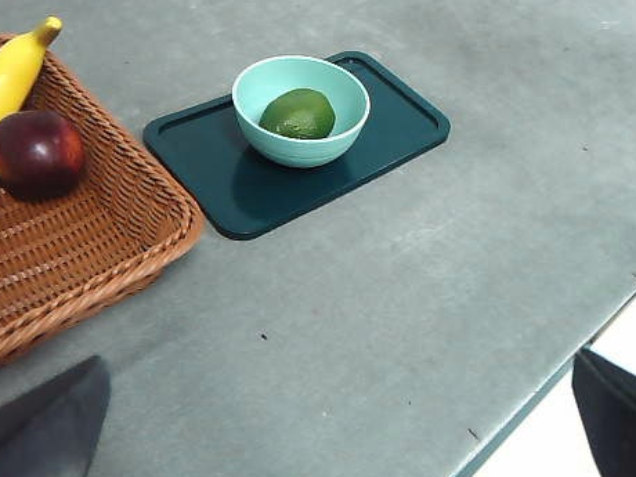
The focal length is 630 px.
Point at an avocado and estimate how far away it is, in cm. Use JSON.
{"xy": [299, 114], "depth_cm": 55.7}
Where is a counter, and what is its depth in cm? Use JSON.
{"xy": [473, 288], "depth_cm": 50.4}
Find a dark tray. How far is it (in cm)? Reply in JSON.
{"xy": [393, 125], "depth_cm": 62.4}
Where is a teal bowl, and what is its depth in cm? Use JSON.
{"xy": [253, 122], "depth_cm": 56.6}
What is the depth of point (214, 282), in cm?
47.7
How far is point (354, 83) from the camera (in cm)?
56.5
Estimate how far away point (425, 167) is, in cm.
59.3
